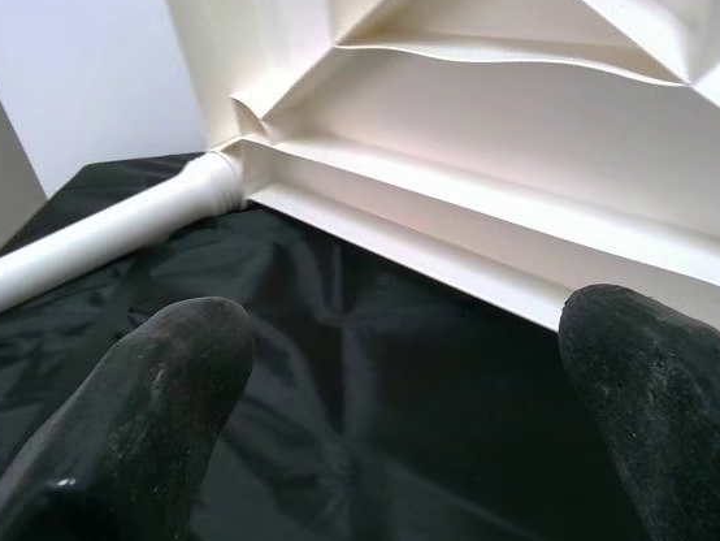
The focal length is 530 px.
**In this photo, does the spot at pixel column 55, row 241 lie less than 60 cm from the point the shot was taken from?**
Yes.

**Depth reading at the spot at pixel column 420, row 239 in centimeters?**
32.5 cm.

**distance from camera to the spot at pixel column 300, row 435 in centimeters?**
23.0 cm.

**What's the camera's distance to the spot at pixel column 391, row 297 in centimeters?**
30.3 cm.

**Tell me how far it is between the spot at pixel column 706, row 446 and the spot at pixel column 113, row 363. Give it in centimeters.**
7.4 cm.

